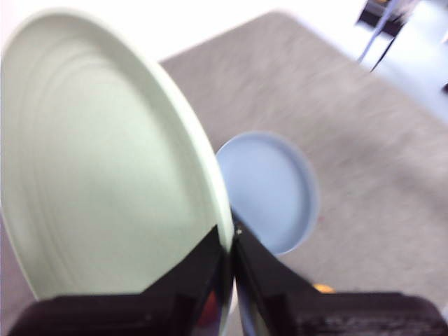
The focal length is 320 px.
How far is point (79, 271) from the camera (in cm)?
19.8
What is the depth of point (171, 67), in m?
0.780
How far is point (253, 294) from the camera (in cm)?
8.4
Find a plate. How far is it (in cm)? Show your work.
Position in the image: (269, 180)
Edges: (229, 140), (311, 231)
Span in the image = sqrt((311 - 229)^2 + (231 - 140)^2) = 122 px
Actual span: about 18.9 cm
Depth = focal length * actual span / span in the image = 320 * 18.9 / 122 = 49.6 cm
